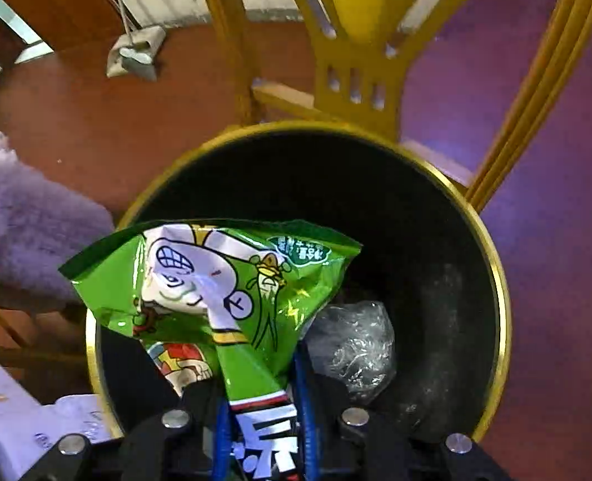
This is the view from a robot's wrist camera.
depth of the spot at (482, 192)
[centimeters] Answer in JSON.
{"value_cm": 38.8}
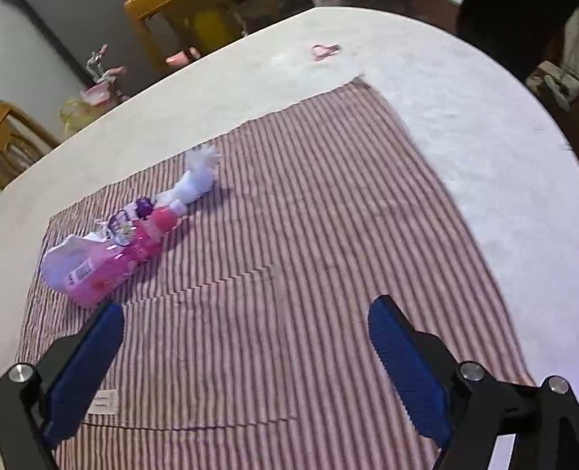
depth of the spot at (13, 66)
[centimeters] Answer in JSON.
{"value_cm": 106.9}
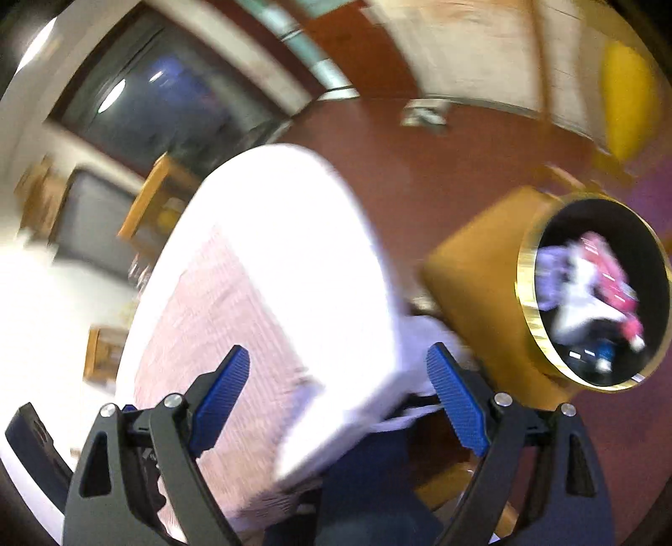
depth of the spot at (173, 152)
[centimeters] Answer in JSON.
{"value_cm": 204.2}
